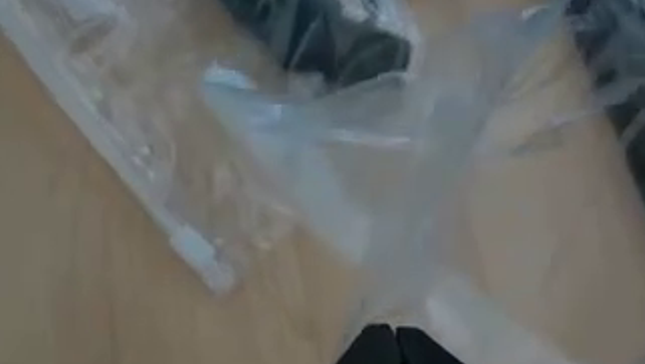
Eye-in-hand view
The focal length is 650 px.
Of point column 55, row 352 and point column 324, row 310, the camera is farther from point column 324, row 310.
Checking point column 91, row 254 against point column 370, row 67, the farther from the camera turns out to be point column 370, row 67.
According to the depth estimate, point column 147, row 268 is 21 cm from the camera.
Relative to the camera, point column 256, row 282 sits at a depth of 23 cm.
